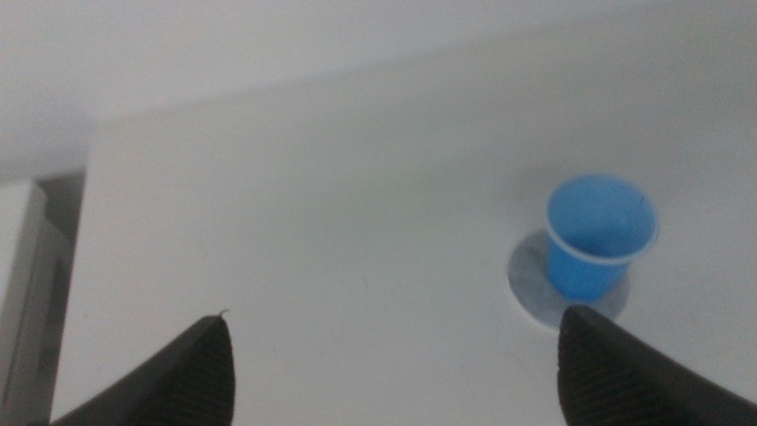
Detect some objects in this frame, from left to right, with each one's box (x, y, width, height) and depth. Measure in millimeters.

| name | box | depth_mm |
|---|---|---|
| gray round coaster | [507, 230, 122, 98] | 421 |
| blue plastic cup | [546, 174, 113, 128] | 385 |

